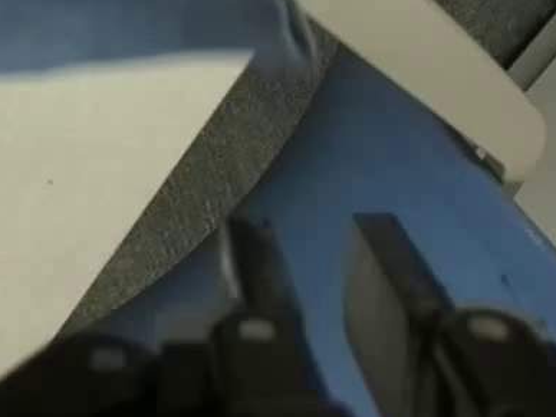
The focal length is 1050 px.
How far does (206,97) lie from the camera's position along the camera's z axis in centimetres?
40.3

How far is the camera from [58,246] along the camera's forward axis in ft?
1.421

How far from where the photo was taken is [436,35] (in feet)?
1.662

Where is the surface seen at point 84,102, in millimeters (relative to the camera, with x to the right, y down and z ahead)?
(-71, -39, 380)

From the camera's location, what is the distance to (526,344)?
131 millimetres

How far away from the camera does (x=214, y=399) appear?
0.116 metres

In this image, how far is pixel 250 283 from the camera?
0.473 ft

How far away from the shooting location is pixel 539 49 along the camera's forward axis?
63.01 inches

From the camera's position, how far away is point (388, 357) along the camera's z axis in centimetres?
15.8

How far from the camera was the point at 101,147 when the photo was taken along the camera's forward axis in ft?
1.316
